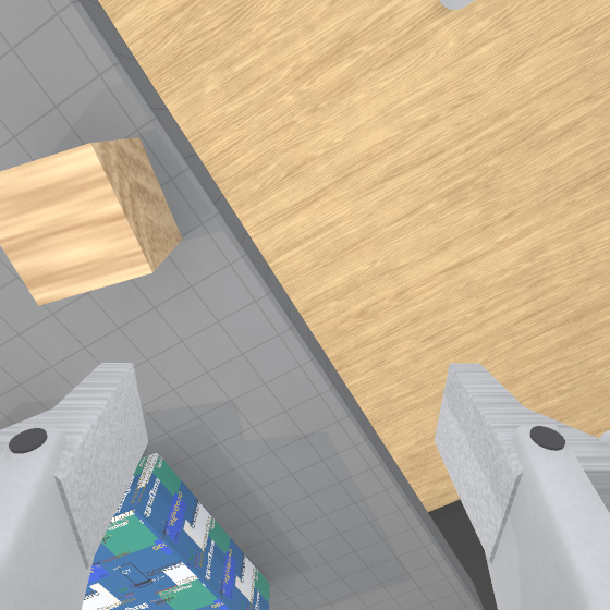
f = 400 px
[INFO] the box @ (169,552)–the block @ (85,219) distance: 0.165 m
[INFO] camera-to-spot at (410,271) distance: 1.112 m
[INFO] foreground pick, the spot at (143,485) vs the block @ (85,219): The block @ (85,219)
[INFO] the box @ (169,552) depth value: 0.195 m
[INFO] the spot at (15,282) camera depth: 0.171 m
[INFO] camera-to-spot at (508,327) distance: 1.202 m
